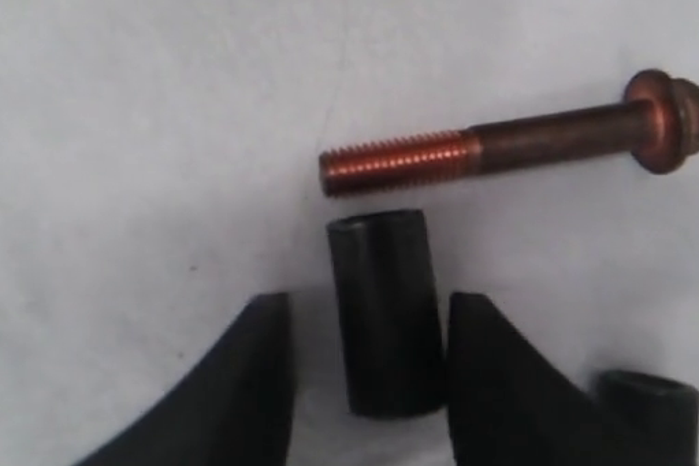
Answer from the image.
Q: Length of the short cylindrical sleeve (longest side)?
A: about 0.035 meters
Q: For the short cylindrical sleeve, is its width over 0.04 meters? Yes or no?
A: no
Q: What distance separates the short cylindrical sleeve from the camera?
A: about 0.118 meters
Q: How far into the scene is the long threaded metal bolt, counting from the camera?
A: about 0.131 meters
